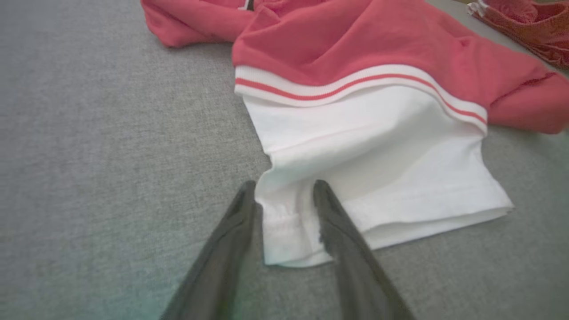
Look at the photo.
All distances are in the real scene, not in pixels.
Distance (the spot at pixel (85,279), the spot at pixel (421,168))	15.6 centimeters
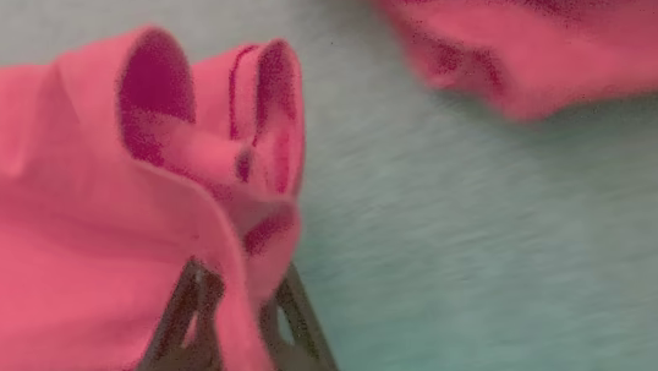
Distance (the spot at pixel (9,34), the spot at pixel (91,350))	10.9 centimeters
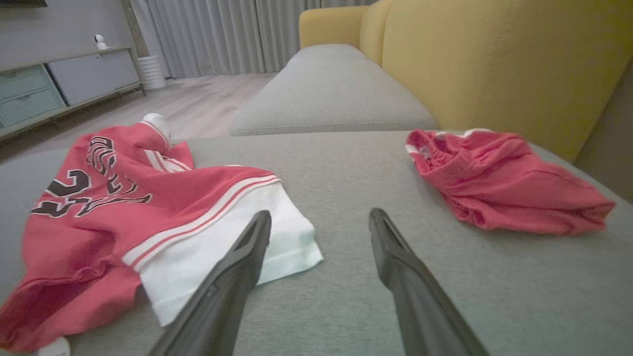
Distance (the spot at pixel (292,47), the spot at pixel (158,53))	181.9 centimeters
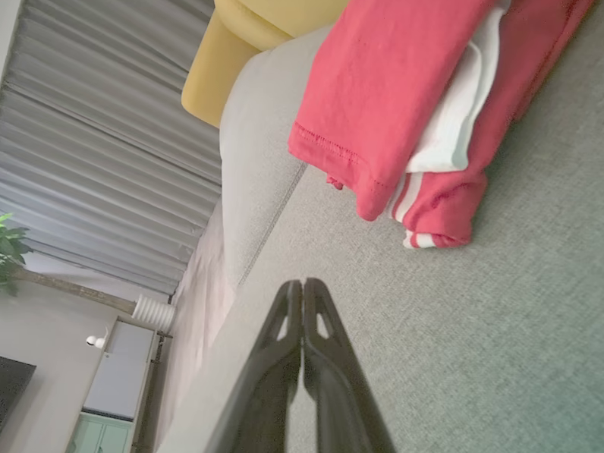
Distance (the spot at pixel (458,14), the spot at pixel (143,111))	378.1 centimeters
